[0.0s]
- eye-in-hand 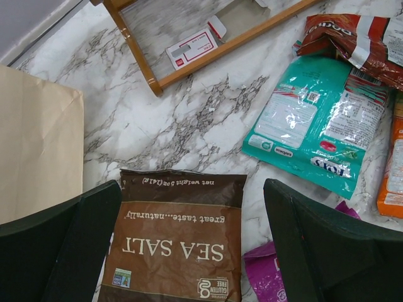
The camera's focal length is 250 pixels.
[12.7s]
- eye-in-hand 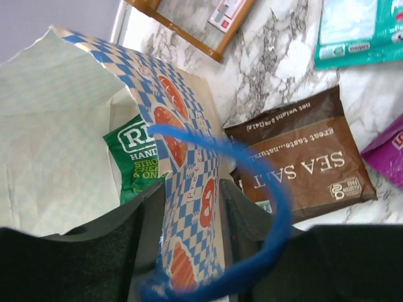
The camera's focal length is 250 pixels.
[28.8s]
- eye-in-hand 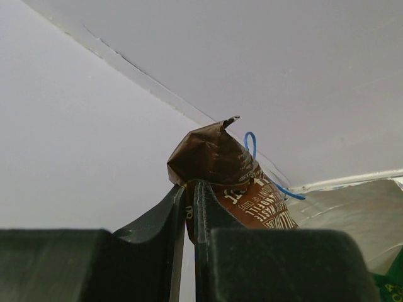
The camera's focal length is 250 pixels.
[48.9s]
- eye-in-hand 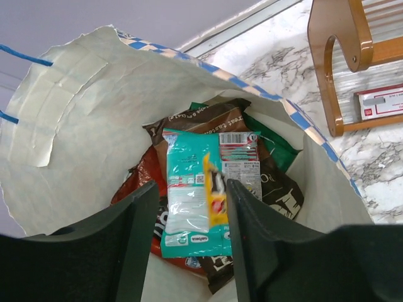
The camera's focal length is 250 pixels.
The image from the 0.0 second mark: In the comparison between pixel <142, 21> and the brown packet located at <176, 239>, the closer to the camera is the brown packet located at <176, 239>.
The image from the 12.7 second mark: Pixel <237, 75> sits 394 millimetres from the camera.
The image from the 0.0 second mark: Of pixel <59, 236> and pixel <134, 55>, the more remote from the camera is pixel <134, 55>.
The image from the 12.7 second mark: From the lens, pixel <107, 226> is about 78 millimetres away.
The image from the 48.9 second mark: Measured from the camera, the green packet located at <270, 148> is 378 millimetres away.
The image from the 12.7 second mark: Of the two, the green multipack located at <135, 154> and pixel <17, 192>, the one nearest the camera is pixel <17, 192>.
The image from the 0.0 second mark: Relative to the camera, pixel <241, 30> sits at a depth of 357 millimetres.
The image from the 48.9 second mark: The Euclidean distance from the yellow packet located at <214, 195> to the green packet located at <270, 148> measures 131 millimetres.
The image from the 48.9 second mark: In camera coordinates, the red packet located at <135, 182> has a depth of 353 millimetres.
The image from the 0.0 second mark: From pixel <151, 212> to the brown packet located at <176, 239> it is 43 millimetres.
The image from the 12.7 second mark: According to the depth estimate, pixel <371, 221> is 320 millimetres from the camera.
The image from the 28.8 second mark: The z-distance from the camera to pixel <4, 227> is 258 millimetres.
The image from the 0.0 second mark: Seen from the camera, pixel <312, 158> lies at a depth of 282 millimetres.
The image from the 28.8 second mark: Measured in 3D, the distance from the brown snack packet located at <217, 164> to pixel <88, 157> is 252 millimetres.
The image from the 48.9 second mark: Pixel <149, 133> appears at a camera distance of 368 millimetres.
